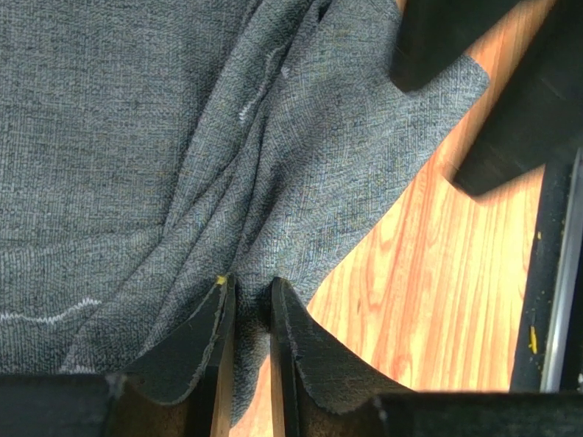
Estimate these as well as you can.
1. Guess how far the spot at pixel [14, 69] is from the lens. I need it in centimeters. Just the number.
14.4
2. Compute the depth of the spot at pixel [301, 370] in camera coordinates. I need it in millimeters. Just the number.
80
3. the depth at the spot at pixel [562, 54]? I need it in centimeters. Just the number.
7.7
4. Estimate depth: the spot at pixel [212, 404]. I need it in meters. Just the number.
0.068
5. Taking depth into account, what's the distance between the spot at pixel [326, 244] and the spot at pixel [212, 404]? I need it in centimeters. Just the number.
9.7
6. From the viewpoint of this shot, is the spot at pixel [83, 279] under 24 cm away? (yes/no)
Yes.
